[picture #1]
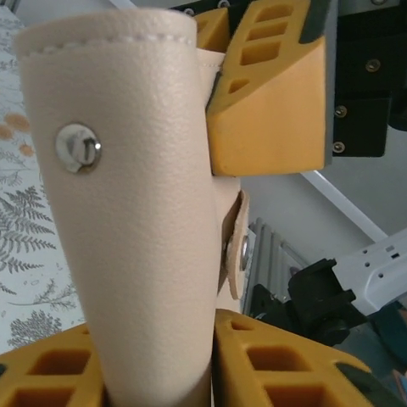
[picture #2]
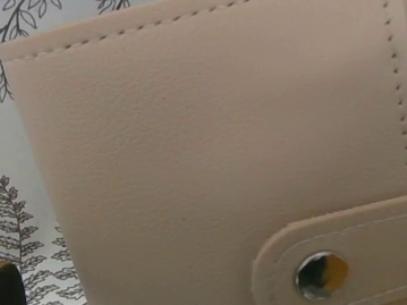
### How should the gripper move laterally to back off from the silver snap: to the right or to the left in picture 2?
left

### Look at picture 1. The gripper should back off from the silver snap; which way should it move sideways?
right

